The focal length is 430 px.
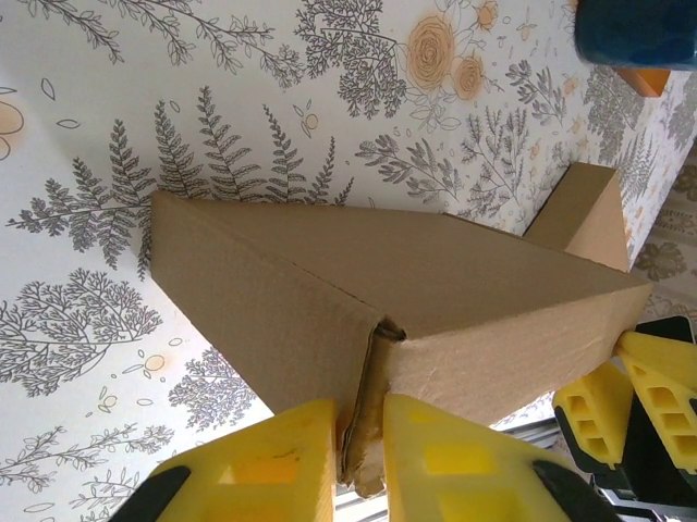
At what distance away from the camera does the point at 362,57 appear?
8.70 inches

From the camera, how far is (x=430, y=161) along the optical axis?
0.284 m

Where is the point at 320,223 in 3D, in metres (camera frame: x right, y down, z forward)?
(-0.014, -0.017, 0.186)

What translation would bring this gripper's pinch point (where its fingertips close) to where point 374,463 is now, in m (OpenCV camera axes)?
(0.003, 0.013, 0.005)

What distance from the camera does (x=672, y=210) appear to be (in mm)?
697

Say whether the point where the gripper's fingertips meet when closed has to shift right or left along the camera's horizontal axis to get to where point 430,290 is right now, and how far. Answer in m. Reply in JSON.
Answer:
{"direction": "right", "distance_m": 0.021}

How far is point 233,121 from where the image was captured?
7.52 inches

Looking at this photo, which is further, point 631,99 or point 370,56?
point 631,99

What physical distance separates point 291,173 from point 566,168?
1.024 ft

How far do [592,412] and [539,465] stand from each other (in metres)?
0.196

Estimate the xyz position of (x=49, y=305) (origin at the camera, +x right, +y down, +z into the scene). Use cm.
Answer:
(-12.3, 1.8, 17.0)

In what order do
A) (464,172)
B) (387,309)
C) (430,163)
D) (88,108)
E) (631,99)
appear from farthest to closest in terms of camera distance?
(631,99) → (464,172) → (430,163) → (88,108) → (387,309)

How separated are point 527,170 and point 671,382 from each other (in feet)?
0.729

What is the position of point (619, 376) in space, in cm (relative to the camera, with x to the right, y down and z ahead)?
(15.6, 6.7, 24.5)

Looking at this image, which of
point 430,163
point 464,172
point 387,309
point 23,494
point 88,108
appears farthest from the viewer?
point 464,172

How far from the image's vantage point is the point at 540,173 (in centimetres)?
38.4

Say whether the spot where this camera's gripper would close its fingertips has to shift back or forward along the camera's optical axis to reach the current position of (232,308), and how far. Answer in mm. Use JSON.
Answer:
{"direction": "forward", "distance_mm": 43}

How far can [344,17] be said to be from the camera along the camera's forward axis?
207mm

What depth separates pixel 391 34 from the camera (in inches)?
8.97

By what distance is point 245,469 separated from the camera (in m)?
0.071

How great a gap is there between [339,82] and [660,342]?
20.6 cm

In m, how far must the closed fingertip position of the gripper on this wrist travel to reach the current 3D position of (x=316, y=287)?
0.032

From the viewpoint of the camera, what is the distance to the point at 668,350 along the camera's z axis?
0.201 m

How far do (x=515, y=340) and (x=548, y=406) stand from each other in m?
0.631

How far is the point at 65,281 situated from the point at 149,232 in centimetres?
3.8

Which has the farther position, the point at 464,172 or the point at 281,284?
the point at 464,172

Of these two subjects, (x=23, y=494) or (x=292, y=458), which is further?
(x=23, y=494)
